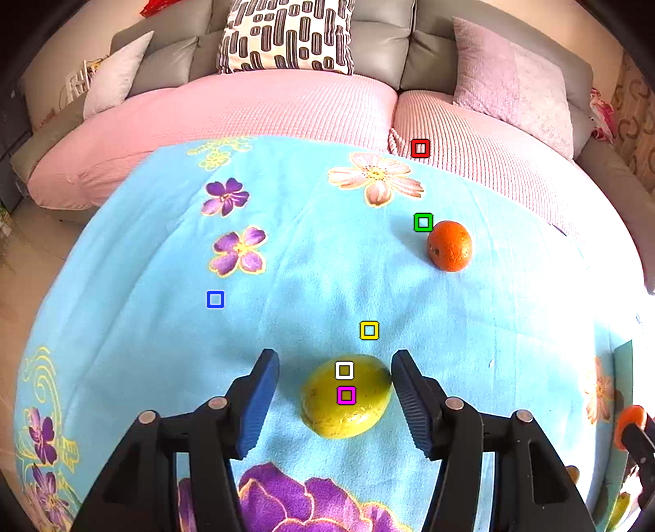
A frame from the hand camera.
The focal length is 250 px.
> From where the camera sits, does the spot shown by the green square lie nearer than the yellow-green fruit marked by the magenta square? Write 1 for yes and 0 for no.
0
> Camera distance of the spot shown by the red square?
approx. 307 mm
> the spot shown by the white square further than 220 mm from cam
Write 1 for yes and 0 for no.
0
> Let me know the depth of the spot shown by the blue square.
approx. 143 mm
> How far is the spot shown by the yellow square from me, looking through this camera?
approx. 145 mm
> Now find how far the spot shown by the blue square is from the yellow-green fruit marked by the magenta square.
approx. 97 mm
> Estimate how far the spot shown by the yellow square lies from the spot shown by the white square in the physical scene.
approx. 42 mm
